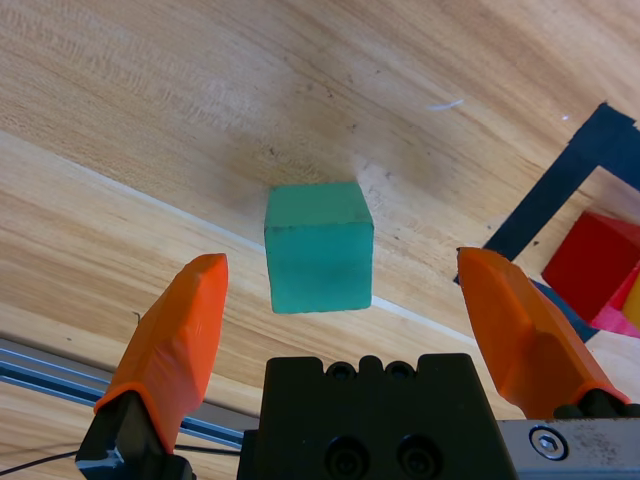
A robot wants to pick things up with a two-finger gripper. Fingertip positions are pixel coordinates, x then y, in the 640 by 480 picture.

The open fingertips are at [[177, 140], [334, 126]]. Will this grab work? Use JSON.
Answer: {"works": false, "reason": "misses"}

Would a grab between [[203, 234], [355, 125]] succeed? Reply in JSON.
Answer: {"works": false, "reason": "slips"}

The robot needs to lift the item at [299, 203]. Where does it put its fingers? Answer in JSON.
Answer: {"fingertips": [[247, 236], [385, 231]]}

